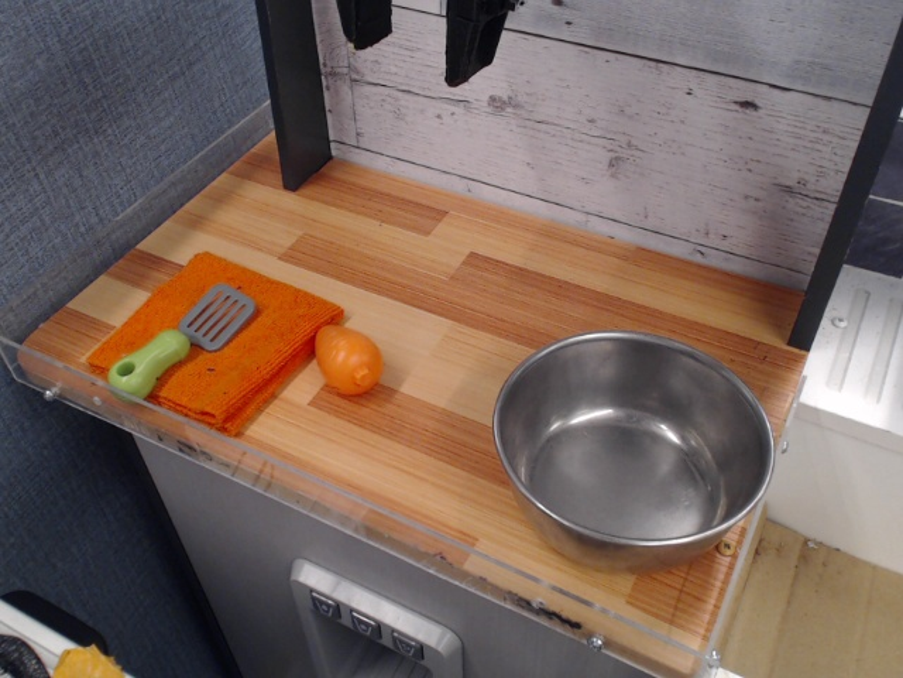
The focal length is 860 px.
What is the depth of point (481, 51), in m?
0.385
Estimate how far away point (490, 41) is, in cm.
38.3
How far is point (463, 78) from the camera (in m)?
0.376
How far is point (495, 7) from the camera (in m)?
0.354
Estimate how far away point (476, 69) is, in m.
0.388
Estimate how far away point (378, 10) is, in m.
0.404
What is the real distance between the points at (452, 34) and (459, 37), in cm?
0.4
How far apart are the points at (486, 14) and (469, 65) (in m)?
0.023
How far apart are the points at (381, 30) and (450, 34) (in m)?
0.062
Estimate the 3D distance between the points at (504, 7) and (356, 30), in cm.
8.0
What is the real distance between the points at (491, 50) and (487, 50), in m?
0.002
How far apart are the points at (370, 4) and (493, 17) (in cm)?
6.8
